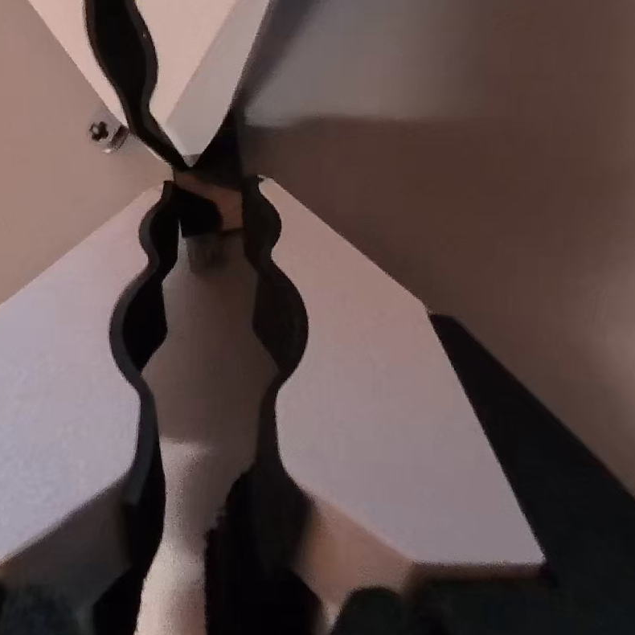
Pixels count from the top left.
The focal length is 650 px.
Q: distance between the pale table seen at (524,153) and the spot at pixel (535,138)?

About 0.4 centimetres

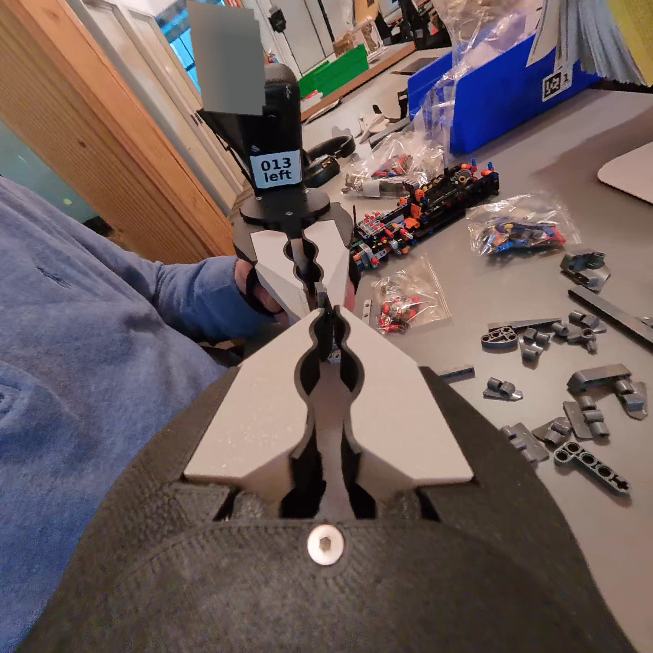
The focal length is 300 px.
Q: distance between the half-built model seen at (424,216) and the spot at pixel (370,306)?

About 13.8 centimetres

